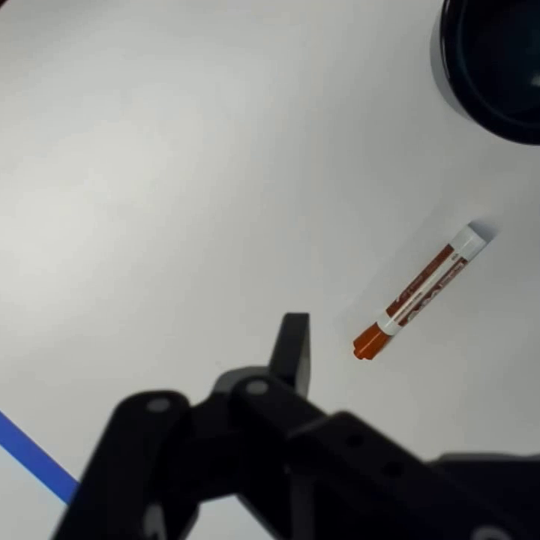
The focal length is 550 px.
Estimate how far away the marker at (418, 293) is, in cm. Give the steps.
Real span ≈ 12.3 cm
Opposite edges: (357, 357), (477, 233)
Span in pixels = sqrt((477 - 357)^2 + (357 - 233)^2) = 173 px
Distance = focal length * real span / span in pixels = 550 * 12.3 / 173 = 39.1 cm
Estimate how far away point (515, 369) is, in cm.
40.5
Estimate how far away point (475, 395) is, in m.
0.412
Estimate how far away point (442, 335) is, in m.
0.399
